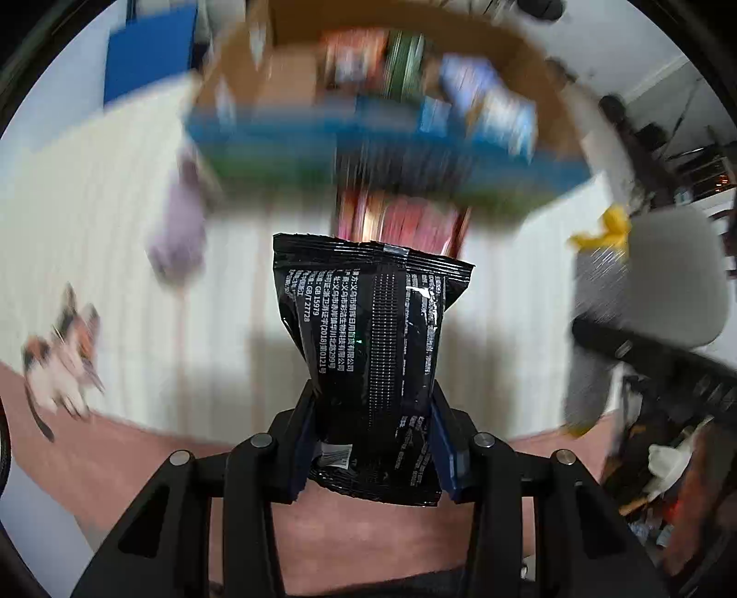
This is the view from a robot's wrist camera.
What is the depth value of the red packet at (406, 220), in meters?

0.232 m.

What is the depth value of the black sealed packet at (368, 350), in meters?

0.103 m.

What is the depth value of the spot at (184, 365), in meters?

0.217 m.

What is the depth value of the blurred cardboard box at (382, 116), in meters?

0.145 m.

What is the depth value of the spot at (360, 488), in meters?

0.108 m.

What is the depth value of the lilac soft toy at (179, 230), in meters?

0.224 m.

